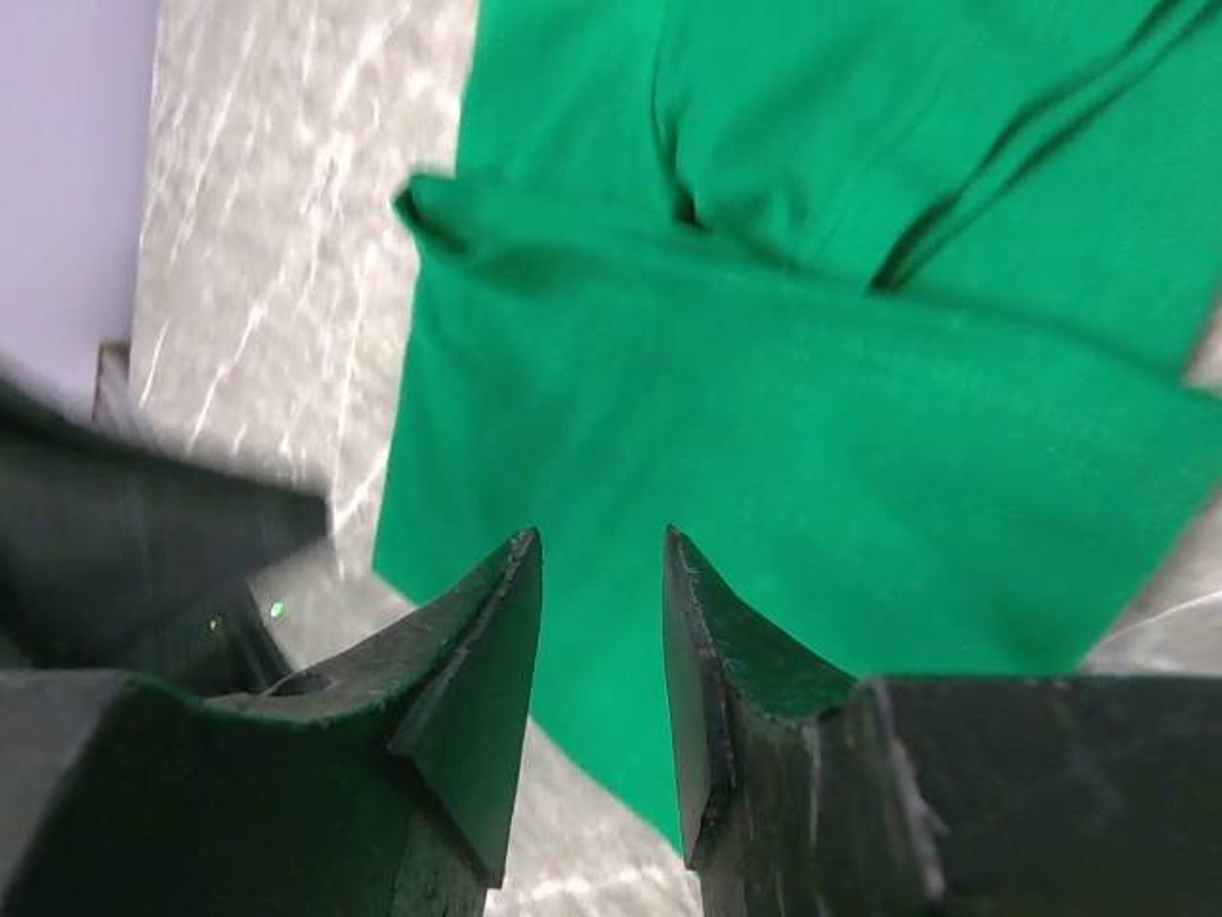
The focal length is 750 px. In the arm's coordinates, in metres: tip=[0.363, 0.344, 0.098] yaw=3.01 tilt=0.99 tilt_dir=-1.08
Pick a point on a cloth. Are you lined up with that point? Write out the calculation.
Cloth: pixel (829, 287)
Where the gripper would land if lowered vertically: (790, 497)
Gap right in the picture: about 0.011 m
Gap up in the picture: about 0.055 m
Picture right, in the arm's axes = (cos(yaw), sin(yaw)) = (cos(3.01), sin(3.01)) = (-0.991, 0.131)
Picture up, in the arm's axes = (-sin(yaw), cos(yaw)) = (-0.131, -0.991)
Move = gap right * picture right + gap up * picture up = 0.011 * (-0.991, 0.131) + 0.055 * (-0.131, -0.991) = (-0.018, -0.053) m
Goal = tip + move = (0.363, 0.344) + (-0.018, -0.053) = (0.345, 0.291) m
Length of the move = sqrt((-0.018)^2 + (-0.053)^2) = 0.056 m
Lined up (within 0.02 m)? 0.056 >= 0.02, so no
